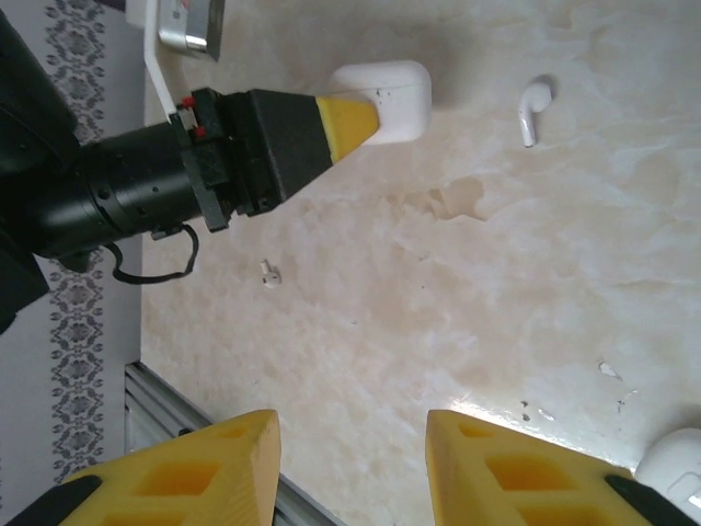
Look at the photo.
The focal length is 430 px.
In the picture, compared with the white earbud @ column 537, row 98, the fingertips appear lower.
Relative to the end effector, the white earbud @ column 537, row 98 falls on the right.
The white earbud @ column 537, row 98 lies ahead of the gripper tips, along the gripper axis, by 7 inches.
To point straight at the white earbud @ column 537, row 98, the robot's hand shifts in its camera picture up.
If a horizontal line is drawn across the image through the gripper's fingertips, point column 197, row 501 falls below it.
